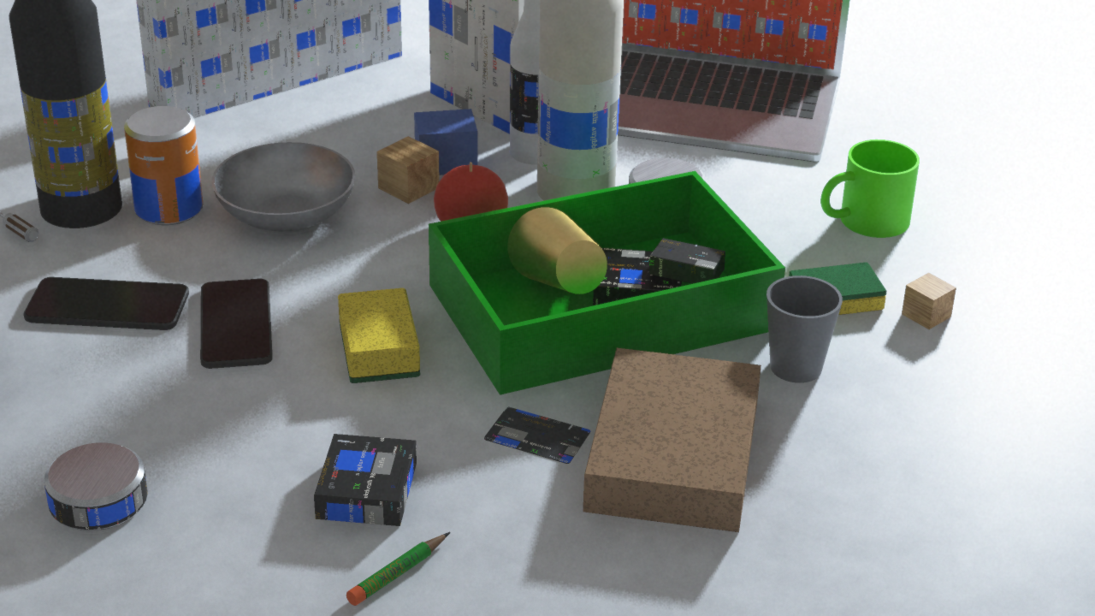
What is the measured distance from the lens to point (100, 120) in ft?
6.336

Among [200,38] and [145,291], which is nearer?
[145,291]

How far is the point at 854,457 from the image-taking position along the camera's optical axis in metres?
1.683

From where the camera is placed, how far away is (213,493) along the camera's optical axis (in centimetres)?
162.5

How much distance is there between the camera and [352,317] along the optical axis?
70.40 inches

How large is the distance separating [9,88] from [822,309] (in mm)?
1061

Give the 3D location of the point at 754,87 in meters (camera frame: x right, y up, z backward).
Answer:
(0.253, 0.269, -2.247)

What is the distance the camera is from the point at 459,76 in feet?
7.188

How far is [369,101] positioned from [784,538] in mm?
886

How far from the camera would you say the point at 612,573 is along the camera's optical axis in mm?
1549

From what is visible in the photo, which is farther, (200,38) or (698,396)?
(200,38)

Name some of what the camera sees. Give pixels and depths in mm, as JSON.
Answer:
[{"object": "card", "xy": [537, 435], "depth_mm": 1700}]

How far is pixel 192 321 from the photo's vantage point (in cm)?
184.1

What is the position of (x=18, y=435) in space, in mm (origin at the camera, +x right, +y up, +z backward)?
(-485, -116, -1687)

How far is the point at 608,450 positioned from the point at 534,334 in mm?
163

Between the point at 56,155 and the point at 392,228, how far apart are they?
1.181ft

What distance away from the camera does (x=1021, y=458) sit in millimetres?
1687

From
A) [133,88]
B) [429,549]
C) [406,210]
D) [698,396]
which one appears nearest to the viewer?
[429,549]
